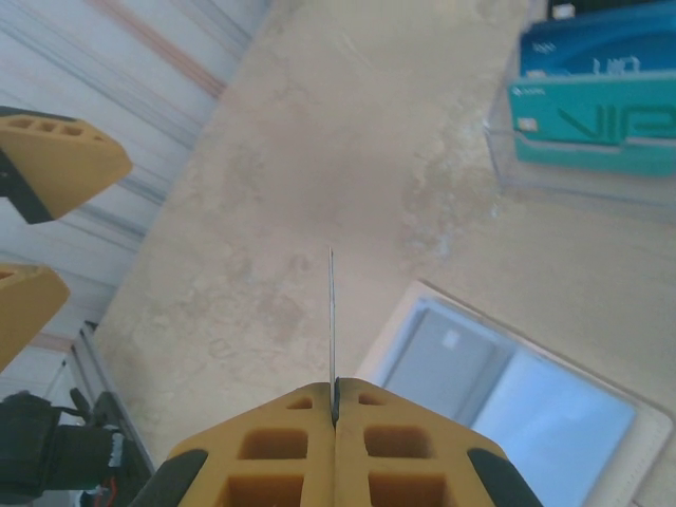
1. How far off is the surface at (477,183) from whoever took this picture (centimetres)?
It's about 30.2 centimetres away.
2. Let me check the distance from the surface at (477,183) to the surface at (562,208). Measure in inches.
It comes to 2.5 inches.
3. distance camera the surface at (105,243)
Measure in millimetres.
Depth: 707 millimetres.
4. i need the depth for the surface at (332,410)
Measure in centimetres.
About 7.6 centimetres.
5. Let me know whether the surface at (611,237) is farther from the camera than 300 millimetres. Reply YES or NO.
NO
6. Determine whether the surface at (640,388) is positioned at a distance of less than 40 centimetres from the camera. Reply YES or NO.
YES
